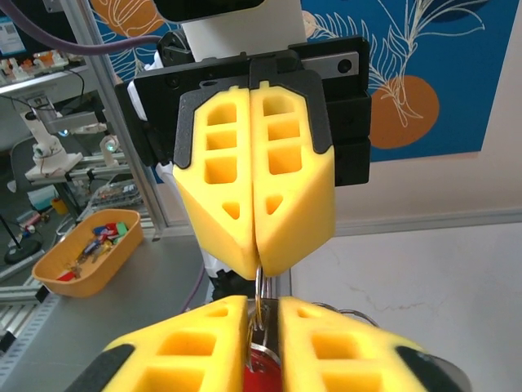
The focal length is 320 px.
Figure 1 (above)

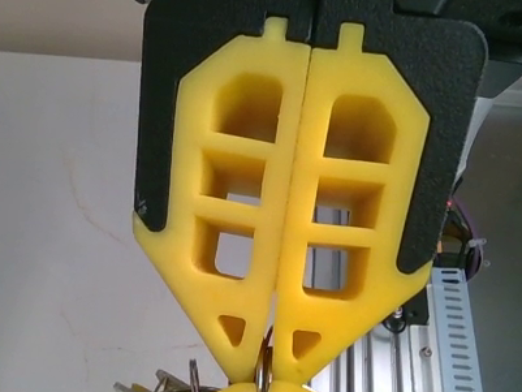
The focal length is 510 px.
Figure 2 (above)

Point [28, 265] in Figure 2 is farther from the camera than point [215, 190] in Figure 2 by 47.6 centimeters.
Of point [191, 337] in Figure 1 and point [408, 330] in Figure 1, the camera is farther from point [408, 330] in Figure 1.
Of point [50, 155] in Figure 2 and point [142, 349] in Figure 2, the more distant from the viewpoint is point [50, 155] in Figure 2.
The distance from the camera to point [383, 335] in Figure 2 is 53.5 centimeters.
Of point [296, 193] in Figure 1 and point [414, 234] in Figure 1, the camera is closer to point [296, 193] in Figure 1.
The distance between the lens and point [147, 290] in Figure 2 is 55.7 centimeters.
